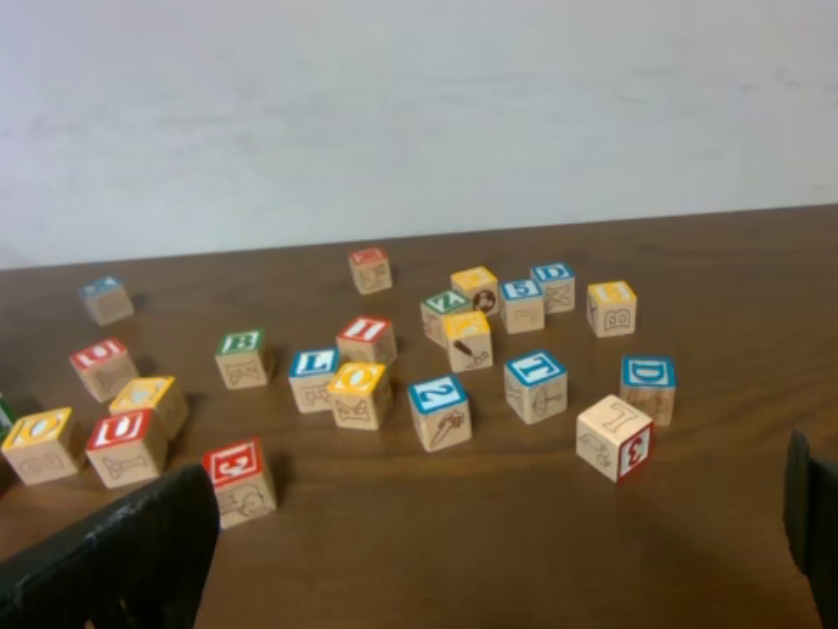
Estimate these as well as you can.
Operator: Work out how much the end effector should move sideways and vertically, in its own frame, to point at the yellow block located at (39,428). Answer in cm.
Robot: Aligning the claw with the yellow block located at (39,428) in the gripper's frame takes 27.2 centimetres to the left and 12.9 centimetres down.
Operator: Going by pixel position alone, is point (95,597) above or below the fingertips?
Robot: Point (95,597) appears below the fingertips in the image.
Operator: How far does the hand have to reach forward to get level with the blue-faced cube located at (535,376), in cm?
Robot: Something like 22.7 centimetres.
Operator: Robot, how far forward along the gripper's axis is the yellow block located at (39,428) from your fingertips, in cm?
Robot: The yellow block located at (39,428): 19.9 centimetres.
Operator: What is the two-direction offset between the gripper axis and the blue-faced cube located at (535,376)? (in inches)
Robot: Shift 0.8 inches to the right and 4.3 inches down.
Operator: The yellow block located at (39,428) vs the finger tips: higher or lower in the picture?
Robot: In the picture, the yellow block located at (39,428) appears higher than the finger tips.
